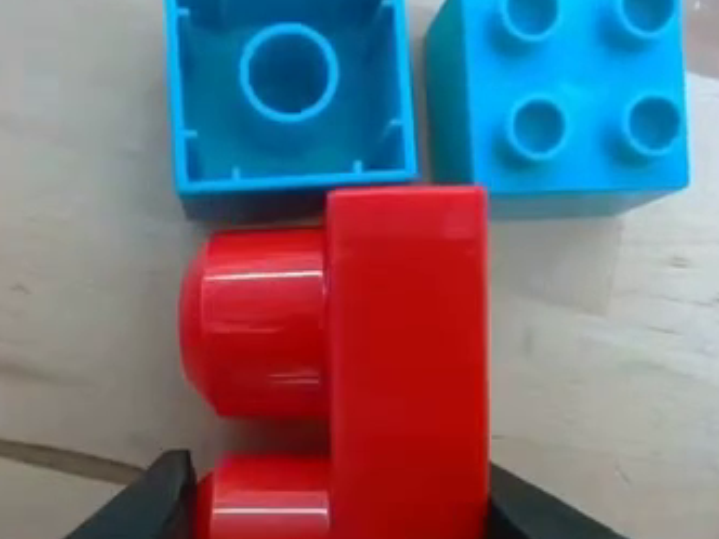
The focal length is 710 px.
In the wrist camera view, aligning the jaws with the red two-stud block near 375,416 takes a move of 0 centimeters to the right and 2 centimeters up.
